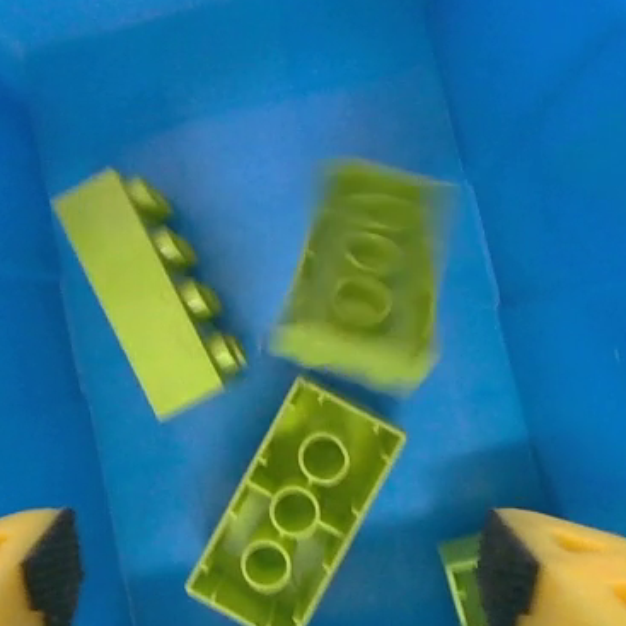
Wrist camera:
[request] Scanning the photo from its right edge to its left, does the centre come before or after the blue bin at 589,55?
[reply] after
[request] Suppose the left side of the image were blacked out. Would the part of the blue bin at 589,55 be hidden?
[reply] no
